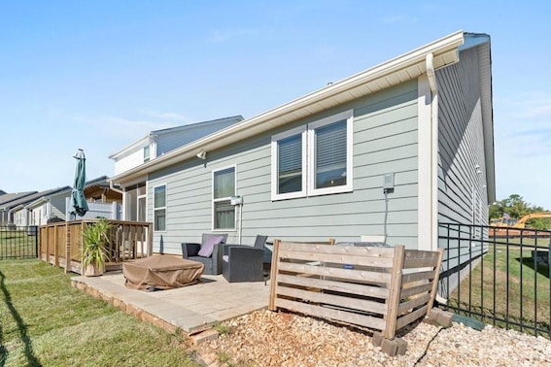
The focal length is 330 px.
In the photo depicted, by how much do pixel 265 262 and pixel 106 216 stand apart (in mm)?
17665

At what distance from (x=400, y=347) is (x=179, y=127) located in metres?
14.5

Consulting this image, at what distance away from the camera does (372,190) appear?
179 inches

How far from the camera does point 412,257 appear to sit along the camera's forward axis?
9.65 feet

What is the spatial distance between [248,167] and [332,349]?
14.6ft

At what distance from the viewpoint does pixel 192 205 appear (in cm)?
816

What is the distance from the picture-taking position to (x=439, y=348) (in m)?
2.90

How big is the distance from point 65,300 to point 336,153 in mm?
4396

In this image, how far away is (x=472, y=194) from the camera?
900 centimetres

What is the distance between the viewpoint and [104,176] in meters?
23.6

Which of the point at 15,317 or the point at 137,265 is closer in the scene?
the point at 15,317

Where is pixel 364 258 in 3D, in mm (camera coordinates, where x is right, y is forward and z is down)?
(794, 2928, 672)

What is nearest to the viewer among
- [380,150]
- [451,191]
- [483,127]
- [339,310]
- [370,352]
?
[370,352]

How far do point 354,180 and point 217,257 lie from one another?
296 centimetres

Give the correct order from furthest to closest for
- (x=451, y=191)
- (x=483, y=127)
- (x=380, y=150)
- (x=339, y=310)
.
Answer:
(x=483, y=127) → (x=451, y=191) → (x=380, y=150) → (x=339, y=310)

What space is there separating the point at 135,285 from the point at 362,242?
10.6 feet

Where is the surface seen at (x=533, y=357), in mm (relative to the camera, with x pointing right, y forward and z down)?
(2309, 2956, 1561)

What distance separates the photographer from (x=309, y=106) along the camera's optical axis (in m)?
5.19

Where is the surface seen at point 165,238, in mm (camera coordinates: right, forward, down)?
(-3094, 9141, 1548)

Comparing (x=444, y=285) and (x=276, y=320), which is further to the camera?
(x=444, y=285)

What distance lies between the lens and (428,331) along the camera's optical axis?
324cm

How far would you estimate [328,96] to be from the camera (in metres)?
4.86

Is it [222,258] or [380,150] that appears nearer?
[380,150]
